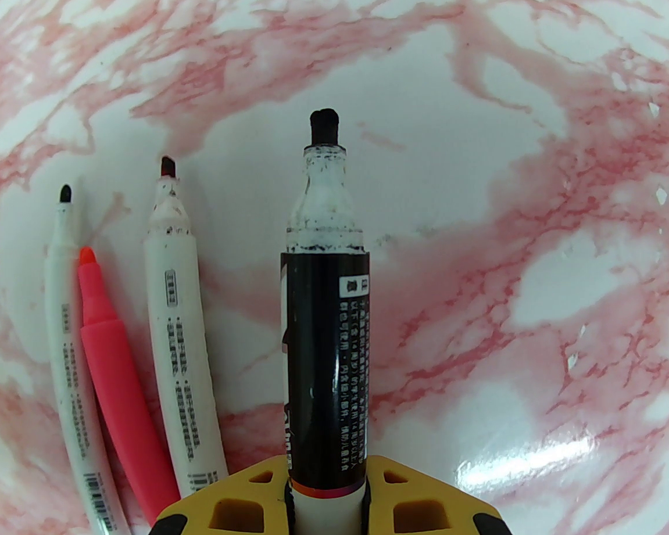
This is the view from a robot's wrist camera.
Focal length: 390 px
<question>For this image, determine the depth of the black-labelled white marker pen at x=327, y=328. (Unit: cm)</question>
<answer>Somewhere near 6.1 cm.</answer>
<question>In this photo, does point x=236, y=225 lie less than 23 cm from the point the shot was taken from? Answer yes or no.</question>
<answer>yes</answer>
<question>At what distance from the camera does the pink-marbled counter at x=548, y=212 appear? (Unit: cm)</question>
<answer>It's about 10.2 cm away.</answer>
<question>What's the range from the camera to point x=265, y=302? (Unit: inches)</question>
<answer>The camera is 4.3 in from point x=265, y=302.</answer>
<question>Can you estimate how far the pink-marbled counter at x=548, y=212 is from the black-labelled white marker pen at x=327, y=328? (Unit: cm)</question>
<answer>roughly 8.1 cm</answer>
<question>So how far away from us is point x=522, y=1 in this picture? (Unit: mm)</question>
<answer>Its depth is about 108 mm.</answer>
